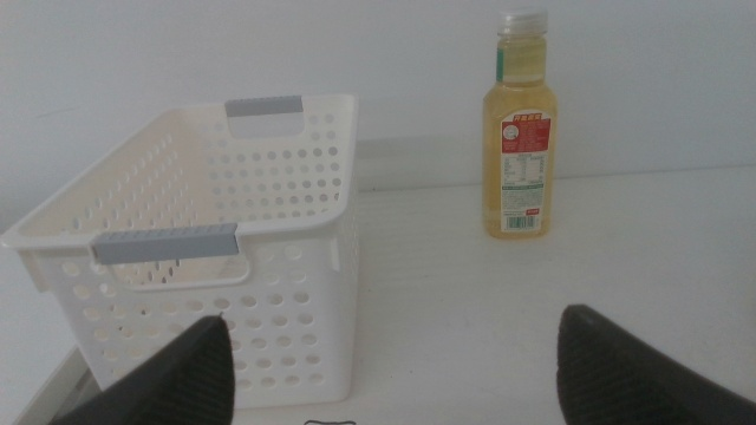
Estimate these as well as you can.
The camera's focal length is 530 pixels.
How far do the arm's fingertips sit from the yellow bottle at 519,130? 35.8 centimeters
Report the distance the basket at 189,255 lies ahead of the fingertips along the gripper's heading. 15.0 centimeters
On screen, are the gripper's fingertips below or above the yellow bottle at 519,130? Below
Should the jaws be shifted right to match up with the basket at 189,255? No
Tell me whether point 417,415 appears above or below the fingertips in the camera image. Below
